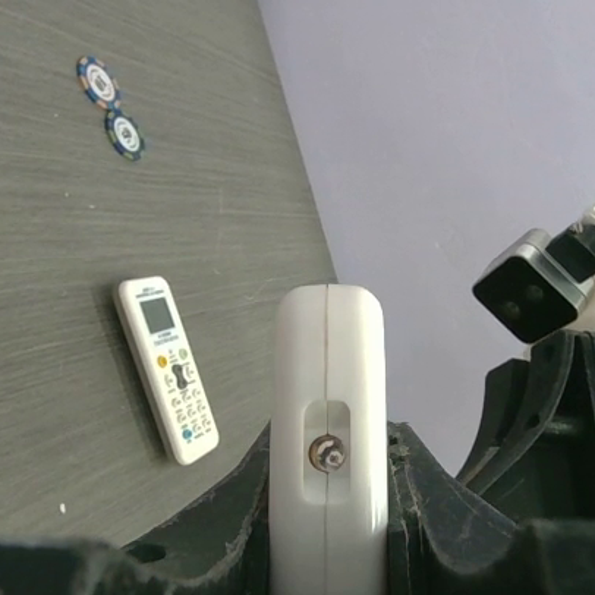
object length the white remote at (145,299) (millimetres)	130
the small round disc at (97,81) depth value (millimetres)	474
